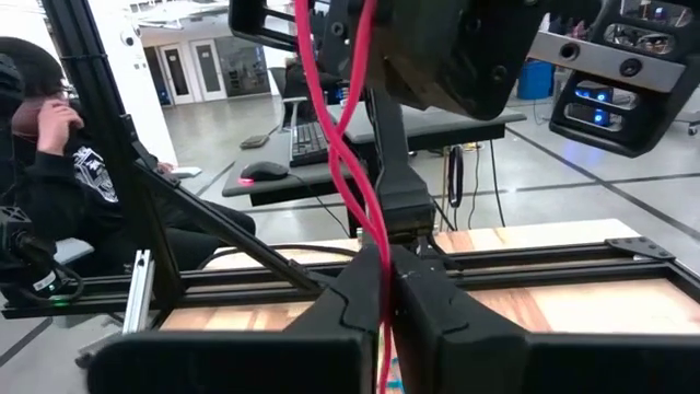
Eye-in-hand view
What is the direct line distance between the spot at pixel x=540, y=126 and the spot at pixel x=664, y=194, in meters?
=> I'd say 2.192 m.
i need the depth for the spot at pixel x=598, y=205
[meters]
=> 2.535 m, roughly.
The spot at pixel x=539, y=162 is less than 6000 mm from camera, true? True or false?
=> True
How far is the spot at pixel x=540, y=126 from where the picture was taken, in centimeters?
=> Close to 458.6 cm.
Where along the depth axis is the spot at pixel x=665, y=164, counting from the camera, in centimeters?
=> About 308.2 cm.
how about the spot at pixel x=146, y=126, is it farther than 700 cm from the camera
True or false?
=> False
